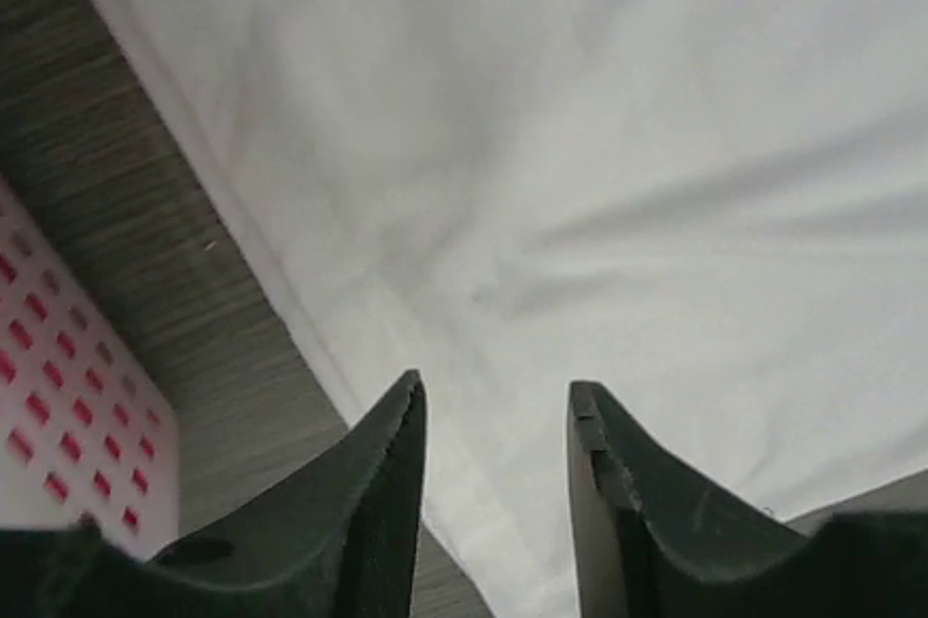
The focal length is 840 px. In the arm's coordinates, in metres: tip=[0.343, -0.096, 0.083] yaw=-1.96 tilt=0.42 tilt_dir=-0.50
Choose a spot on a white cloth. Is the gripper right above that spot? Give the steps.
White cloth: pixel (761, 103)
Spot straight below the gripper: (490, 240)
Error right in the image ≈ 0.065 m
Error up in the image ≈ 0.035 m
Image right, in the arm's axes = (cos(yaw), sin(yaw)) = (cos(-1.96), sin(-1.96)) = (-0.379, -0.925)
Image up, in the arm's axes = (-sin(yaw), cos(yaw)) = (0.925, -0.379)
Move = error right · image right + error up · image up = 0.065 · (-0.379, -0.925) + 0.035 · (0.925, -0.379) = (0.008, -0.073) m
New position = tip + move = (0.343, -0.096) + (0.008, -0.073) = (0.351, -0.169) m
Length of the move = √(0.008² + (-0.073)²) = 0.073 m
Lined up (within 0.02 m)? 0.073 ≥ 0.02, so no
